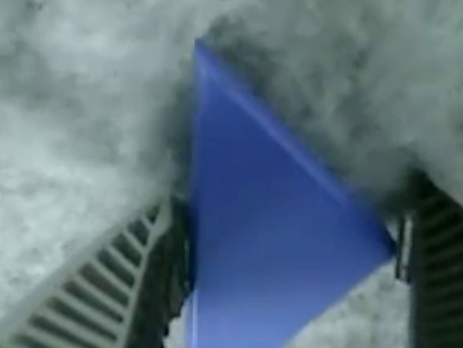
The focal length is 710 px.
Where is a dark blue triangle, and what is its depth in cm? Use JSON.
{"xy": [258, 241], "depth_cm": 11.7}
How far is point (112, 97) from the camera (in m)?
0.111
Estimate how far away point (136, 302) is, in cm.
9.7
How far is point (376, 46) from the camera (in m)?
0.110
